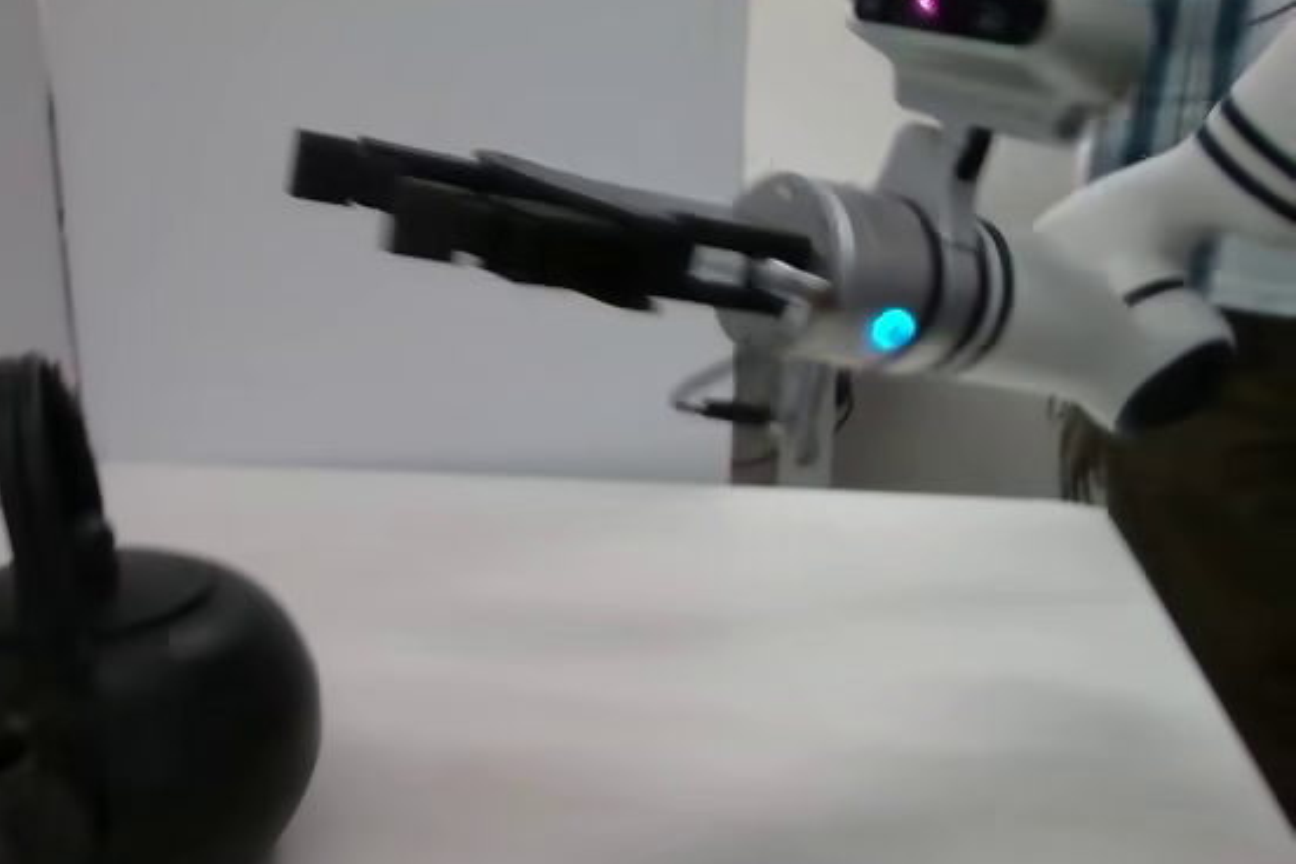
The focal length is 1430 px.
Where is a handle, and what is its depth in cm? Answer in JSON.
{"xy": [41, 447], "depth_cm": 39.3}
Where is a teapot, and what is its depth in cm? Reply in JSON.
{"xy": [83, 745], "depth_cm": 37.5}
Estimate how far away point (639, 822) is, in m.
0.465
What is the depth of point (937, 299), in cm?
45.6
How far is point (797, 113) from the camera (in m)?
2.510
